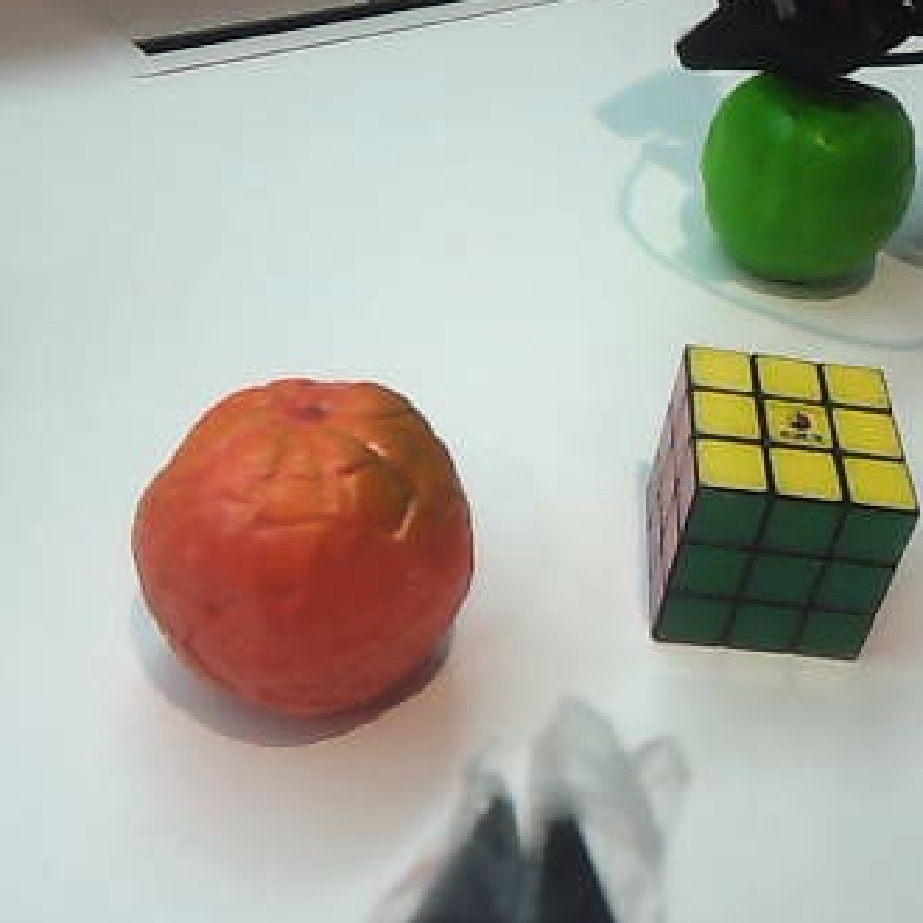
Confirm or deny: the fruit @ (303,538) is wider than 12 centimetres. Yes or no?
No

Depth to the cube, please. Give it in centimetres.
30.9 centimetres

